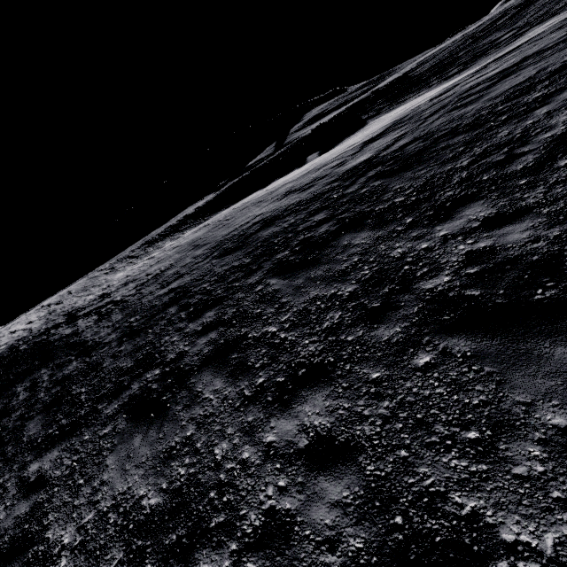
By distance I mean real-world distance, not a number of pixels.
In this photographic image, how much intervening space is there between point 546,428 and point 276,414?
8.86ft

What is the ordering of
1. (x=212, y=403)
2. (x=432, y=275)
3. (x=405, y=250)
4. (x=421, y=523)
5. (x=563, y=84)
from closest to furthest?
(x=421, y=523), (x=432, y=275), (x=212, y=403), (x=405, y=250), (x=563, y=84)

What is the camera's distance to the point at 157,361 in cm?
656

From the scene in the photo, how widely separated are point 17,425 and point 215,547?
827 cm

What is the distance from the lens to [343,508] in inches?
102

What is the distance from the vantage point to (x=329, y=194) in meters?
9.23

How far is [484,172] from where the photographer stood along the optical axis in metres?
5.46

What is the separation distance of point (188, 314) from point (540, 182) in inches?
304

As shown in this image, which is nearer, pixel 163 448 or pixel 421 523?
pixel 421 523

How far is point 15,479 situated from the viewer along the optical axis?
226 inches

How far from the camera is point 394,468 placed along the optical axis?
2.62 metres

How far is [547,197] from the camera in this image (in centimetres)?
410

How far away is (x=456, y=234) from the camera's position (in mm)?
4535

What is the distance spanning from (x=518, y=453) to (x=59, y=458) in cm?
736

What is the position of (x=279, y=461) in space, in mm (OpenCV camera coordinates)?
(-45, 2027, 3234)

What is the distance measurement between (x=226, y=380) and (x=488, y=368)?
3.67 meters

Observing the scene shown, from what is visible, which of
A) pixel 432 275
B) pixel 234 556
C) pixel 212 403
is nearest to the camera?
pixel 234 556

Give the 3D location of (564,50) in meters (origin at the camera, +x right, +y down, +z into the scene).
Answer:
(8.05, -6.65, 8.11)

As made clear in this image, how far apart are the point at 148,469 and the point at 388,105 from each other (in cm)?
3071

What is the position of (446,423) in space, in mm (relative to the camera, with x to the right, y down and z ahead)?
(1538, 1320, 2682)

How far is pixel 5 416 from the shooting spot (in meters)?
8.68

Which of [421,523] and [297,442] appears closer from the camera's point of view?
[421,523]

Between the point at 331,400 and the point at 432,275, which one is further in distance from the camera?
the point at 432,275
